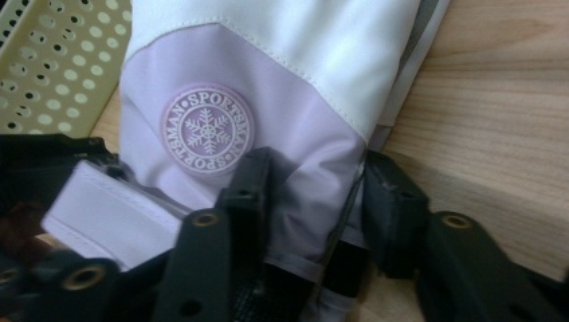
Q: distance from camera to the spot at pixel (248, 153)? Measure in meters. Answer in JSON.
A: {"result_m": 0.10}
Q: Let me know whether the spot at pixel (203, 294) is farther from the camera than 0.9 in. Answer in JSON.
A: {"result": true}
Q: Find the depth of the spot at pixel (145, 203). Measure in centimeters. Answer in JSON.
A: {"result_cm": 9}
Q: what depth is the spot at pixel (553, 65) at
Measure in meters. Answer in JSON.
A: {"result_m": 0.09}
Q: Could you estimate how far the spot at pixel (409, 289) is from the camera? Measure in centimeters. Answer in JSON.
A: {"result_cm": 10}
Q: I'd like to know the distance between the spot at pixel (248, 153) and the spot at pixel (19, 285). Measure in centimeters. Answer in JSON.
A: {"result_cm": 8}
